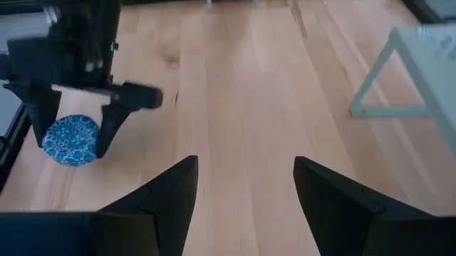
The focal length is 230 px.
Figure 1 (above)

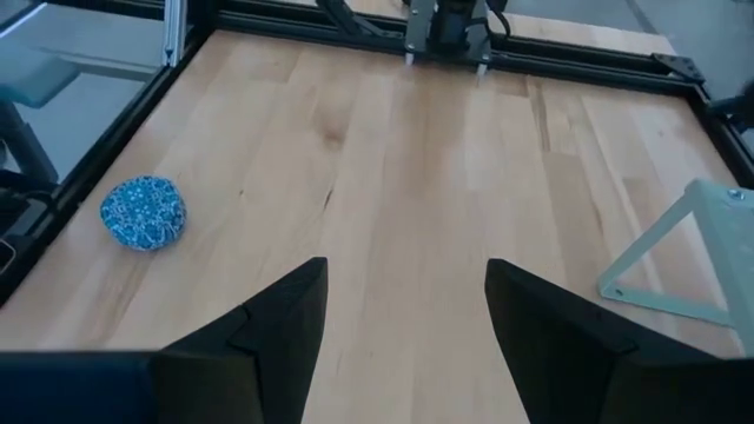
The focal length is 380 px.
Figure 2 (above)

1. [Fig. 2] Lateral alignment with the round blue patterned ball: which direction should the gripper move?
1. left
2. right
1. left
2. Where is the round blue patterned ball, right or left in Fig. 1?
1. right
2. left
2. left
